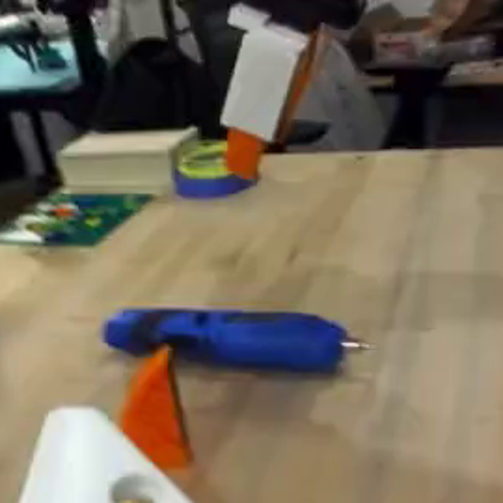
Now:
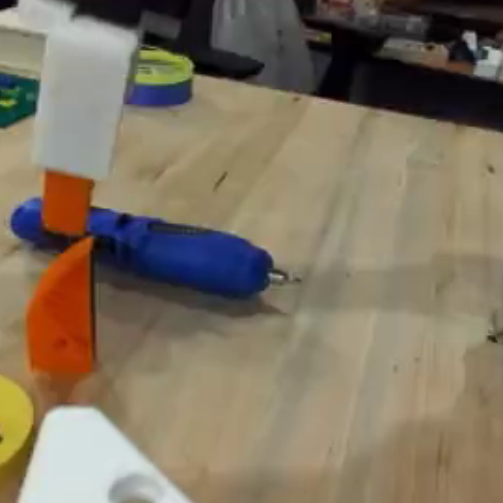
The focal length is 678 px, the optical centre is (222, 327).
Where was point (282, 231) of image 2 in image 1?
[356, 295]
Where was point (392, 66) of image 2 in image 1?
[463, 91]
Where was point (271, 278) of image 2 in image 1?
[346, 348]
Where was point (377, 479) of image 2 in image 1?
out of view
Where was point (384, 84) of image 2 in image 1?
[460, 110]
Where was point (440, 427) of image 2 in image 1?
out of view
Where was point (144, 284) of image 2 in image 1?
[227, 371]
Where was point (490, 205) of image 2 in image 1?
out of view
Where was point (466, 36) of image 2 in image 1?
out of view
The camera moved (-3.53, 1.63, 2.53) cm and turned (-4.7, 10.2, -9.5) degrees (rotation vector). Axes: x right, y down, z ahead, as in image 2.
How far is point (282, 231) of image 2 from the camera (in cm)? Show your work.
Match in image 1: (356, 295)
Lens distortion: small
Without the rotation = (356, 295) rotated by (4.7, -10.2, 9.5) degrees = (242, 253)
Disparity in x = 242 − 282 = -40 px
Pixels from centre = 242 − 222 = 20 px
Depth = (focal length × move right − pixels from centre × move ahead) ÷ disparity = (678 × (-3.53) − 20 × 2.53) ÷ (-40) = (-2393.34 − 50.6) ÷ (-40) = -2443.94 ÷ (-40) = 61.1 cm
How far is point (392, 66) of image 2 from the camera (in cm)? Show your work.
Match in image 1: (463, 91)
Lens distortion: small
Without the rotation = (463, 91) rotated by (4.7, -10.2, 9.5) degrees = (378, 74)
Disparity in x = 378 − 392 = -14 px
Pixels from centre = 378 − 222 = 156 px
Depth = (focal length × move right − pixels from centre × move ahead) ÷ disparity = (678 × (-3.53) − 156 × 2.53) ÷ (-14) = (-2393.34 − 394.68) ÷ (-14) = -2788.02 ÷ (-14) = 199.1 cm
